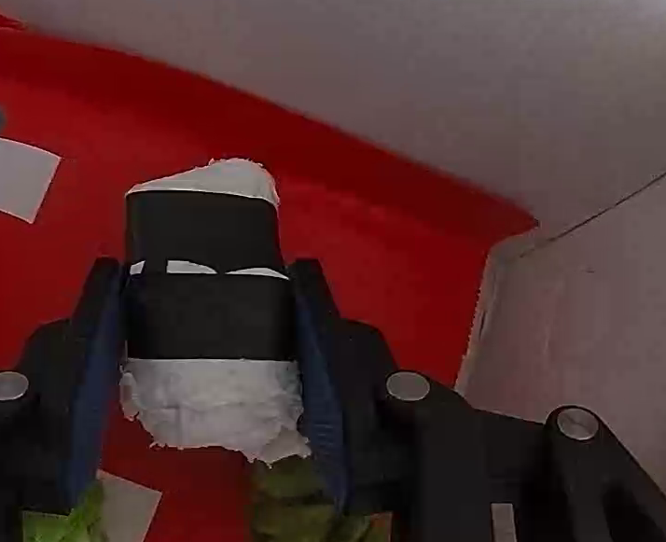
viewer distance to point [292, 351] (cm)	11
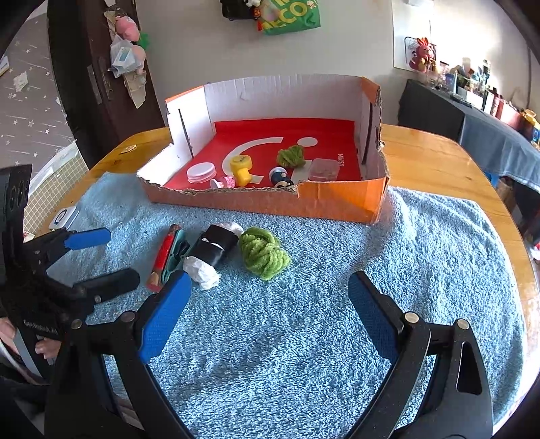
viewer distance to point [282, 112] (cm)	32
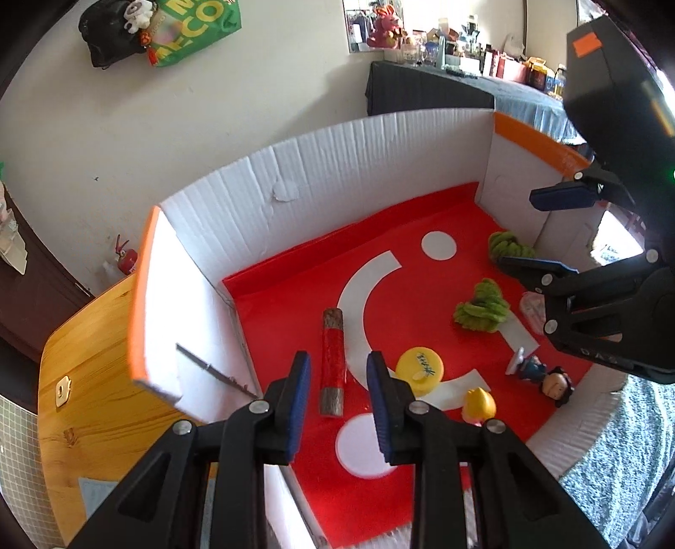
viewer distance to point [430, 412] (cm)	7
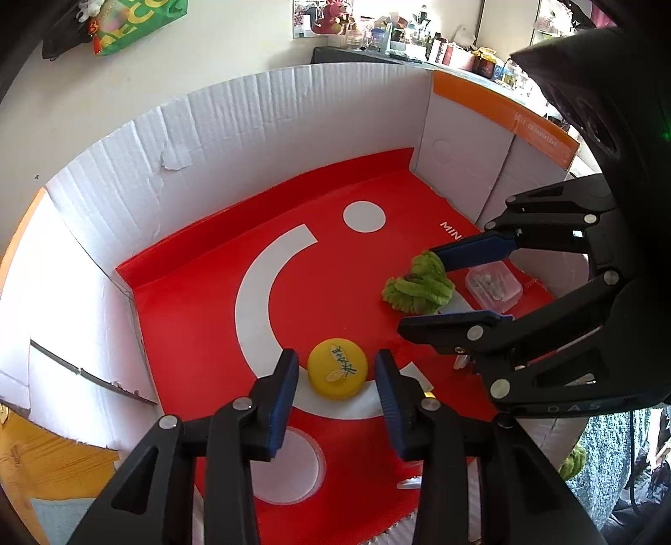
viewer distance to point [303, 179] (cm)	17
